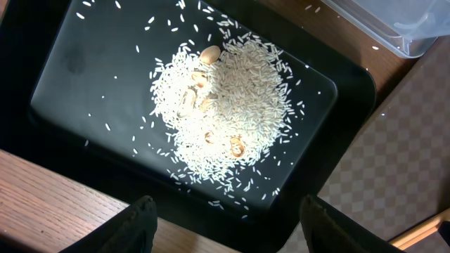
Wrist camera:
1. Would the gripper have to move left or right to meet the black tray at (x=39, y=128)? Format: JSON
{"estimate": "left"}
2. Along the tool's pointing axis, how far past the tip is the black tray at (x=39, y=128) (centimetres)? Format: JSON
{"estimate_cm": 11.1}
